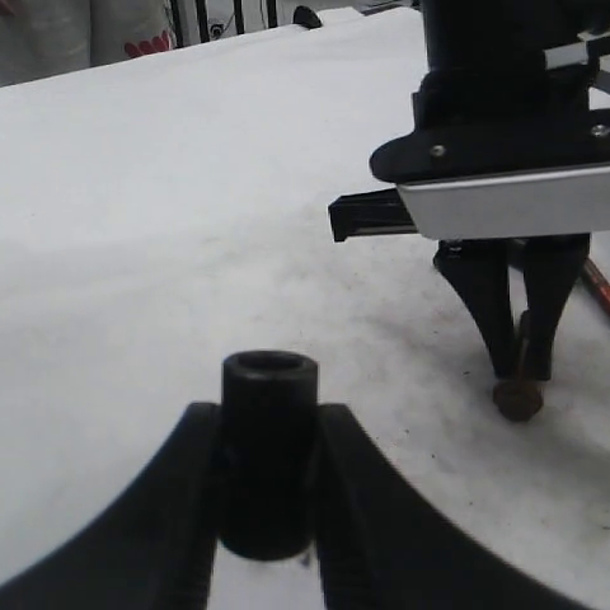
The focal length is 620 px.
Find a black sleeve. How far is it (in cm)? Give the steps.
Position in the image: (270, 449)
Endpoints: (266, 561), (271, 351)
Span in pixels = sqrt((271 - 266)**2 + (561 - 351)**2) = 210 px
True span ~ 3.7 cm
Depth = focal length * true span / span in pixels = 620 * 3.7 / 210 = 10.9 cm
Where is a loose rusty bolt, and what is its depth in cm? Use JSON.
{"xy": [604, 294], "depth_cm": 33.6}
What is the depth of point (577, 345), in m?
0.320
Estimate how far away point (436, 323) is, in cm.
33.9
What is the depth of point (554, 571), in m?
0.229
